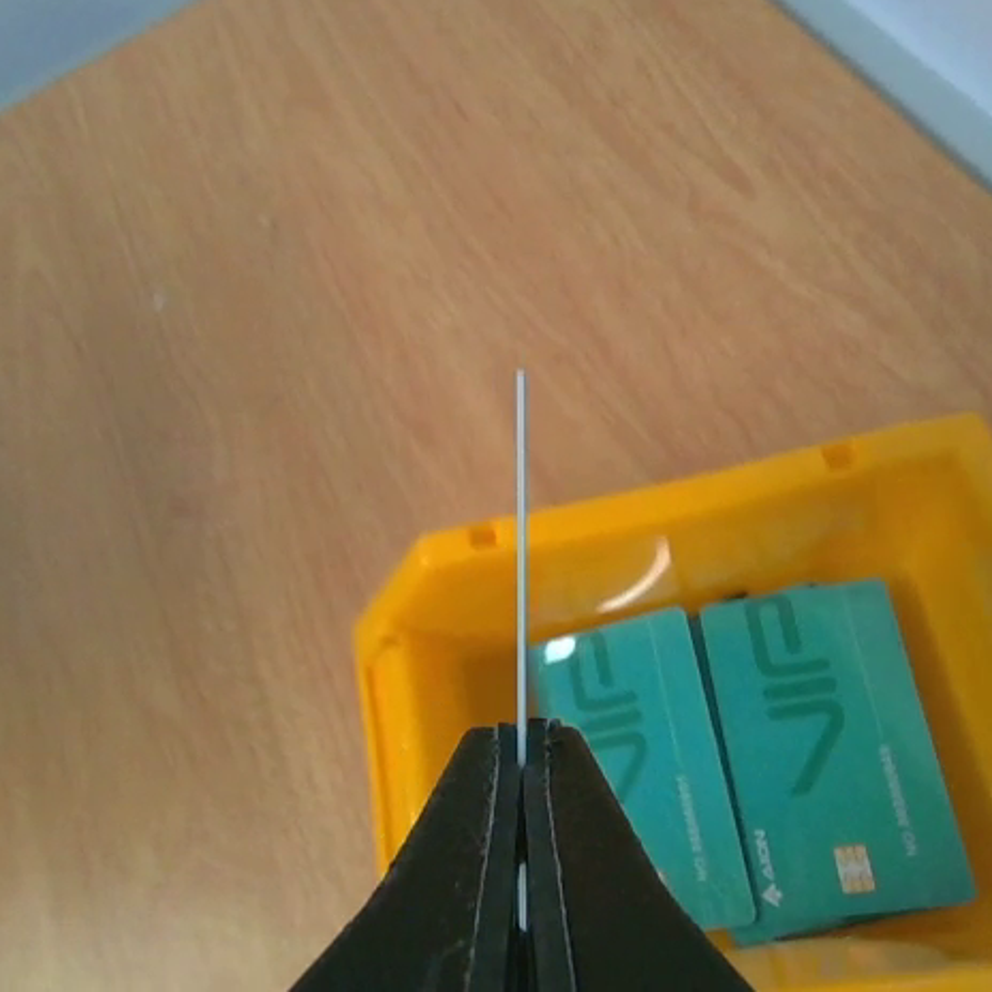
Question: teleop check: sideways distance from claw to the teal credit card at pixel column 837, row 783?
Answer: About 3.3 inches to the right, I think.

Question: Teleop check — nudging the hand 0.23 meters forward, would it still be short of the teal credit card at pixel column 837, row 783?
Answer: no

